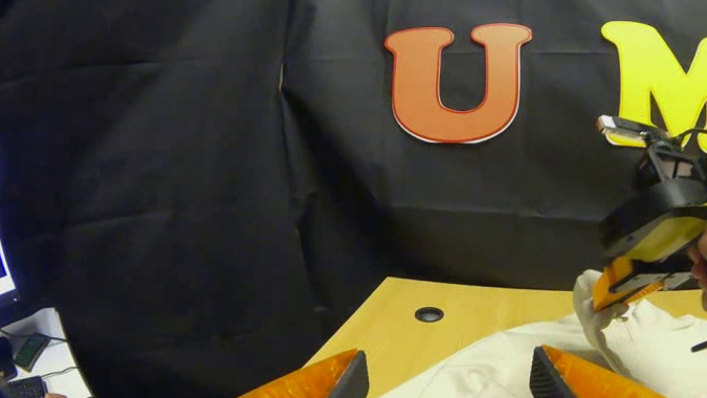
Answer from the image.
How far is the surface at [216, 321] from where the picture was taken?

Around 0.758 metres

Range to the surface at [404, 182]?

Around 0.708 metres

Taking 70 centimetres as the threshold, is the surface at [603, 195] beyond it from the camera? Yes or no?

No

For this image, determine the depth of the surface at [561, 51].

Around 0.501 metres

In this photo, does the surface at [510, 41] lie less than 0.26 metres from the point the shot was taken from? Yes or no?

No

